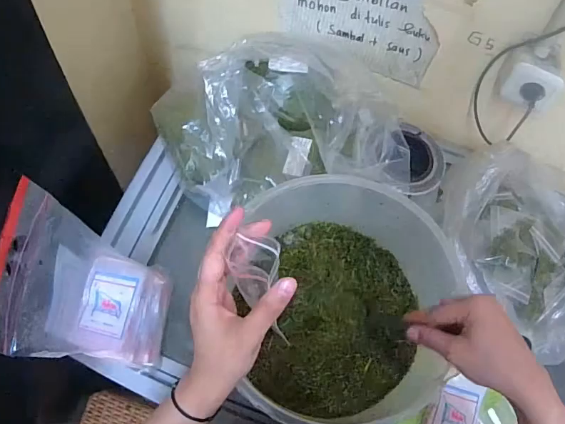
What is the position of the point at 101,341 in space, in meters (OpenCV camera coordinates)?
(-0.218, 0.158, 0.487)

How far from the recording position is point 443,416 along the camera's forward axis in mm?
514

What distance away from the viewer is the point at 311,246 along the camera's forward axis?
20.19 inches

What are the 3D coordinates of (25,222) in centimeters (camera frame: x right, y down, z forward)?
(-29.0, 1.3, 43.8)

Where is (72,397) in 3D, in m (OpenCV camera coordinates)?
(-0.413, 0.372, 0.750)

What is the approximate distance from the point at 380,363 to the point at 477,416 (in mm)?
207

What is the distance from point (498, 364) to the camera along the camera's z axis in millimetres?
288

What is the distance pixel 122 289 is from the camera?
1.700ft

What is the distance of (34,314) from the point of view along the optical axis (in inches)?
16.81

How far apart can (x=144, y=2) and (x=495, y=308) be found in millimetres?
740

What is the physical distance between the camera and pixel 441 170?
0.572 metres

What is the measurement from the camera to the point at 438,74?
62.5cm

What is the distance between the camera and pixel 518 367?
11.28 inches

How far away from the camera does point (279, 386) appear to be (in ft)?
1.441

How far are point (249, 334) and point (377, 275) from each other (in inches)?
9.78
